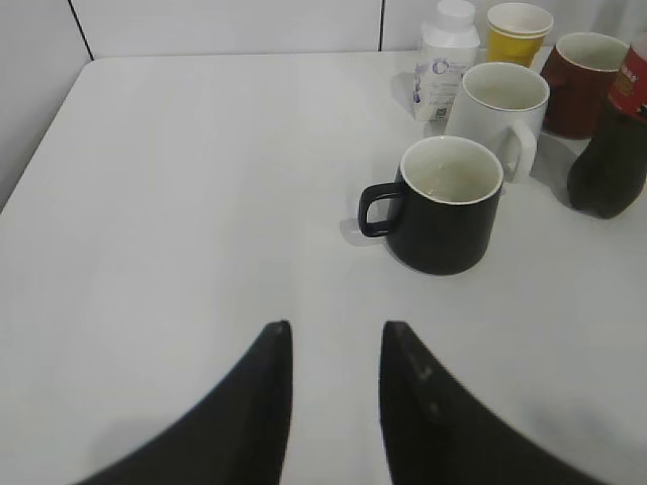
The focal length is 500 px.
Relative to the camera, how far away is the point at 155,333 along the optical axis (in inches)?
15.31

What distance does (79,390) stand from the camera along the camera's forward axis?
359 mm

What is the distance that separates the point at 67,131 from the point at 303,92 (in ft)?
0.90

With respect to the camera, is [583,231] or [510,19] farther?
[510,19]

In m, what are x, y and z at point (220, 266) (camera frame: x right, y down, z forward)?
(-0.090, 0.035, 0.433)

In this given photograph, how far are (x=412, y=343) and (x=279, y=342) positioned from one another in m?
0.03

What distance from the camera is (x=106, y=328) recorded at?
392mm

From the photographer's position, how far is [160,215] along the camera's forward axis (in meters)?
0.47

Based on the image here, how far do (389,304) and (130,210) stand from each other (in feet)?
0.86

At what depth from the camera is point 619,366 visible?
368 mm

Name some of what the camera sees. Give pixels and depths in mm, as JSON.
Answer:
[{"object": "black cup", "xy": [447, 205], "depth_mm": 371}]

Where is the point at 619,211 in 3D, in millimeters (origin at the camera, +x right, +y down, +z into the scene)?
(270, -13, 459)

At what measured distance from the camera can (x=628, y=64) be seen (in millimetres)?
379

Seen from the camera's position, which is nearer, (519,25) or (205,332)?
(205,332)

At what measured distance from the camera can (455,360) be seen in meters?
0.37

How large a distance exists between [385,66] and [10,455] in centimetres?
56.7

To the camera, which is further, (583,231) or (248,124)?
(248,124)

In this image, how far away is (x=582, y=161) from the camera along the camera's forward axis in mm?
456
